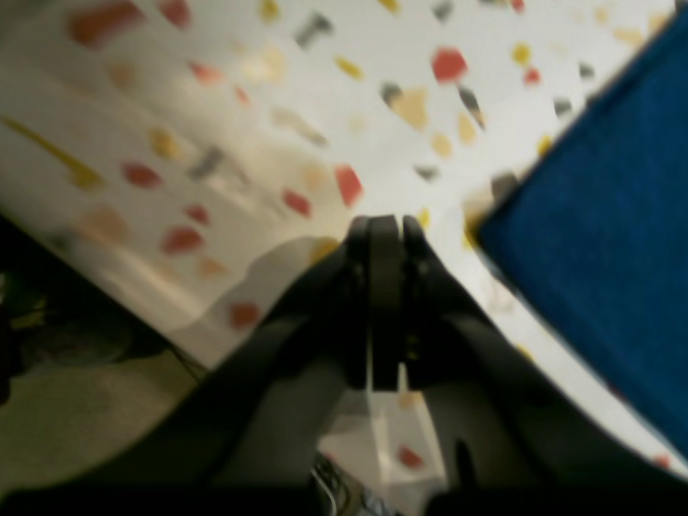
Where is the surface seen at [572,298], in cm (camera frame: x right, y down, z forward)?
(8.4, 1.5, 14.3)

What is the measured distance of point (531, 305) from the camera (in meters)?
0.142

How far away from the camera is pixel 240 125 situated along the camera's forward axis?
13.9 centimetres

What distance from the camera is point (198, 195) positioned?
13.2cm

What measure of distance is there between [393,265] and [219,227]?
0.200ft

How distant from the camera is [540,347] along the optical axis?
5.51 inches

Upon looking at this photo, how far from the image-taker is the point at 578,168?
0.148 metres

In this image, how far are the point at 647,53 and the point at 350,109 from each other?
0.125 metres

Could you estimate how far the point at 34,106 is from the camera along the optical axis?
0.124 metres

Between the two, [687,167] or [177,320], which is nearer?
[177,320]

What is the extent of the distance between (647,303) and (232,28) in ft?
0.587

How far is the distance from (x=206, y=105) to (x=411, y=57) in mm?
74

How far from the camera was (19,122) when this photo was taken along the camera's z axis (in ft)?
0.397

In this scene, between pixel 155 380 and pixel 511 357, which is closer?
pixel 511 357

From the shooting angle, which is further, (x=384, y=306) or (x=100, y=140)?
(x=100, y=140)

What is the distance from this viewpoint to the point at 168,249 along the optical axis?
0.121 metres

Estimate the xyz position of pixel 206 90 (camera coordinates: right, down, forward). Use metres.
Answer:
(-0.044, -0.055, 0.138)

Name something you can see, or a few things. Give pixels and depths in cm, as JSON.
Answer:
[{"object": "t-shirt", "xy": [680, 254], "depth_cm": 14.6}]
